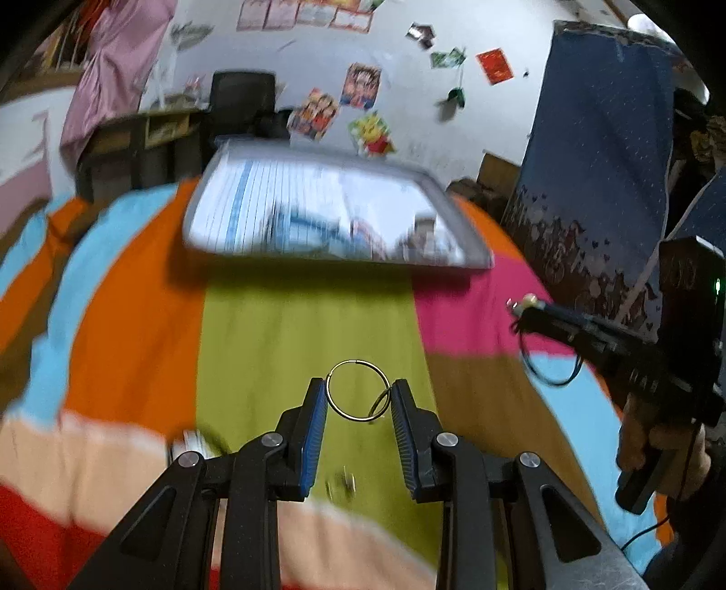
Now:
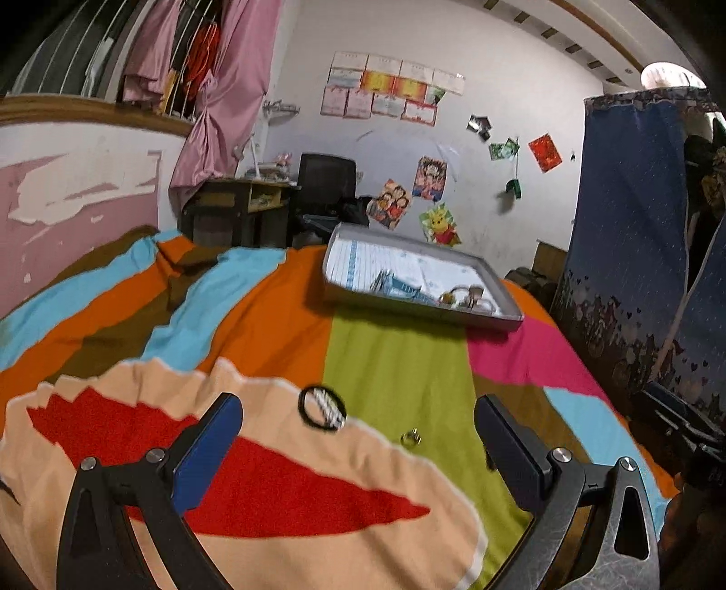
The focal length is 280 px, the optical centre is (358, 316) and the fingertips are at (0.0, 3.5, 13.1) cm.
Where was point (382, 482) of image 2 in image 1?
[304, 572]
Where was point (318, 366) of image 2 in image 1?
[187, 389]
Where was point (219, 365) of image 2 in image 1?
[64, 424]
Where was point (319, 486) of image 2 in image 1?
out of view
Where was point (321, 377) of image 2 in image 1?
[194, 409]
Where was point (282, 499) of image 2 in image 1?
out of view
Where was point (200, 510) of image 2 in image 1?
out of view
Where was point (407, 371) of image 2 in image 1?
[324, 369]
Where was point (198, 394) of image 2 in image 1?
[60, 466]
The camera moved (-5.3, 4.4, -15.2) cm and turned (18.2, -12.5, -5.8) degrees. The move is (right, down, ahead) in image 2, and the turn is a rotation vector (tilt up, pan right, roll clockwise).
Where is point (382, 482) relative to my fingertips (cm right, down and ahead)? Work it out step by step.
In image 1: (304, 572)
Lens distortion: too large to triangulate
Depth by eye ~ 22.8 cm
Right of the camera ~ 2.3 cm
Down from the camera ~ 15.5 cm
From the fingertips = (right, down, depth) - fingertips = (2.3, 15.5, 22.8) - (0.0, 3.5, 13.1) = (2.3, 12.0, 9.7) cm
Between the fingers? no
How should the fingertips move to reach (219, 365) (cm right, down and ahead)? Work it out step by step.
In image 1: (64, 424)
Lens distortion: too large to triangulate
Depth by eye ~ 27.4 cm
Right of the camera ~ -15.0 cm
Down from the camera ~ 5.3 cm
From the fingertips = (right, down, depth) - fingertips = (-15.0, 5.3, 27.4) - (0.0, 3.5, 13.1) = (-15.0, 1.8, 14.3) cm
Between the fingers? no
